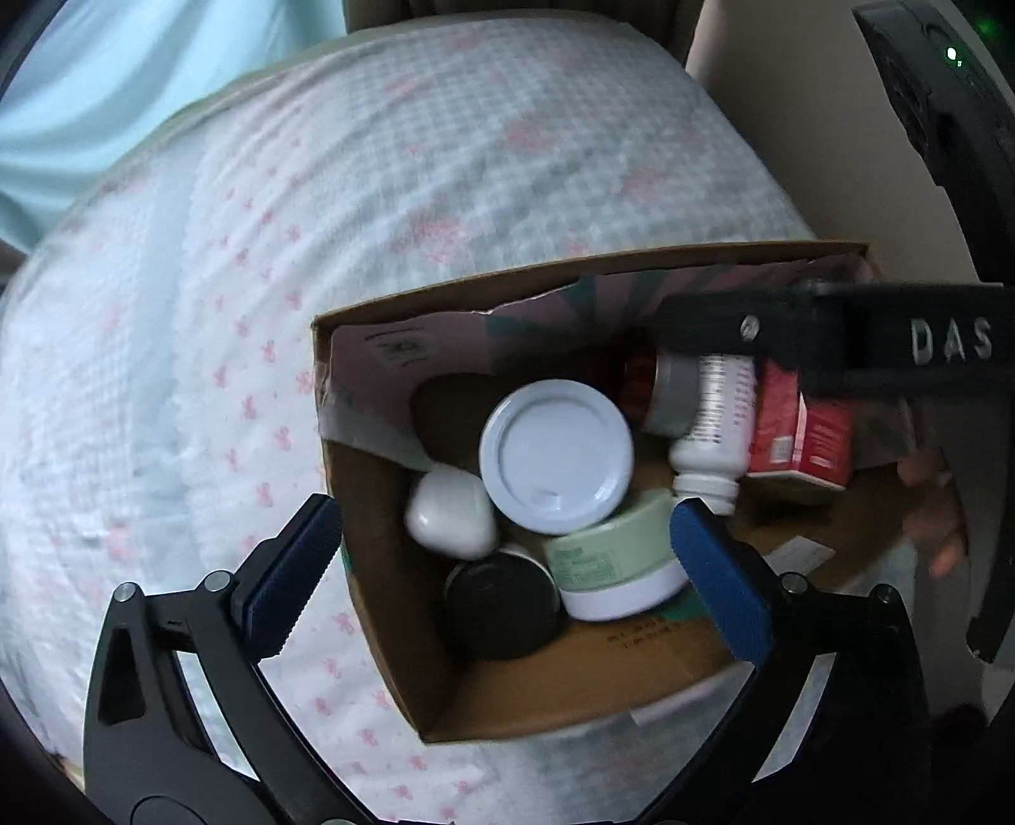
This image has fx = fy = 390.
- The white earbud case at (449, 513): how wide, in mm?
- Width-wise, the white earbud case at (449, 513) comes in at 42 mm.
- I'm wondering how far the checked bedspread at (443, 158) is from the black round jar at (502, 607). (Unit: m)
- The Euclidean distance from the black round jar at (502, 607) to the checked bedspread at (443, 158) measures 0.306 m.
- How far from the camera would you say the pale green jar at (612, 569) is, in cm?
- From the lens, the pale green jar at (612, 569) is about 14.9 cm away.
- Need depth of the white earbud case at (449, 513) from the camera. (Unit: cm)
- The white earbud case at (449, 513) is at a depth of 16.7 cm.
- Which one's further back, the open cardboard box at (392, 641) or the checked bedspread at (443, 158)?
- Between the open cardboard box at (392, 641) and the checked bedspread at (443, 158), the object deeper in the scene is the checked bedspread.
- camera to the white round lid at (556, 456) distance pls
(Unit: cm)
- The white round lid at (556, 456) has a depth from the camera of 16.7 cm.
